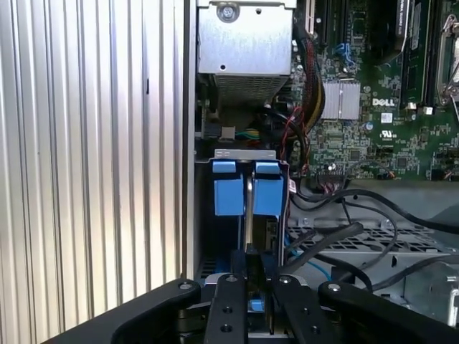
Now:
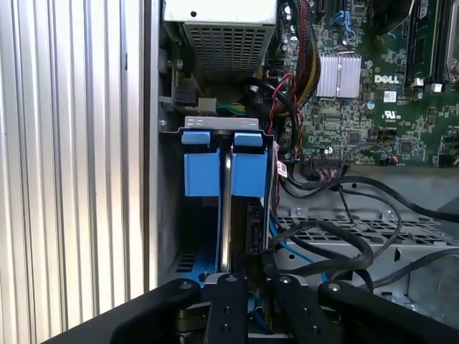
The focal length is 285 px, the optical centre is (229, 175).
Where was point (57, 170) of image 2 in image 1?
[85, 186]
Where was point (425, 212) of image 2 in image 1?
[419, 221]
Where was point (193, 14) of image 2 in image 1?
[223, 67]
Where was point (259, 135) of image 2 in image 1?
[277, 164]
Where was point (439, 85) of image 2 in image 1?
[430, 108]
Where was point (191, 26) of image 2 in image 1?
[220, 76]
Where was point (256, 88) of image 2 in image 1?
[267, 114]
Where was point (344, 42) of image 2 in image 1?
[345, 70]
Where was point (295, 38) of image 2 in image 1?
[301, 67]
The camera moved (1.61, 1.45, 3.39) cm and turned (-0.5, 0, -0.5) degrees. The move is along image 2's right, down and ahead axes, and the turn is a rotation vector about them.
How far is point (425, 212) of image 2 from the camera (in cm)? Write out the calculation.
In image 1: (419, 221)
Lens distortion: small
Corrected for the turn = (419, 221) rotated by (0.5, 0, 0.5) degrees = (418, 220)
Parallax in y = 220 - 212 = 8 px, too small to triangulate
Depth by eye ≈ 29.3 cm
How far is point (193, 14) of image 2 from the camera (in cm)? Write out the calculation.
In image 1: (223, 67)
Lens distortion: small
Corrected for the turn = (223, 67) rotated by (0.5, 0, 0.5) degrees = (224, 64)
Parallax in y = 64 - 14 = 50 px
Pixels from centre = 64 - 175 = -111 px
Depth = (focal length * move down - pixels from centre * move ahead) / parallax = (285 * 1.45 - (-111) * 3.39) / 50 = (413.25 - (-376.29)) / 50 = 789.54 / 50 = 15.8 cm
